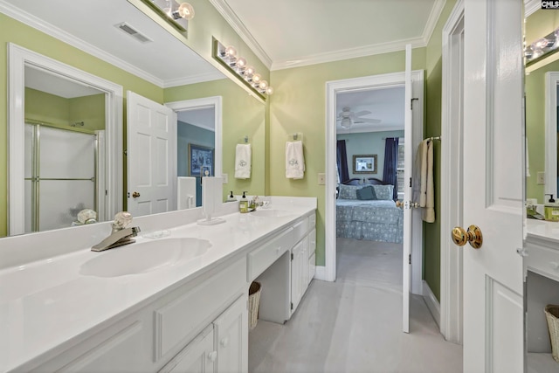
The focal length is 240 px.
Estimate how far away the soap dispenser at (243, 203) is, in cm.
216.0
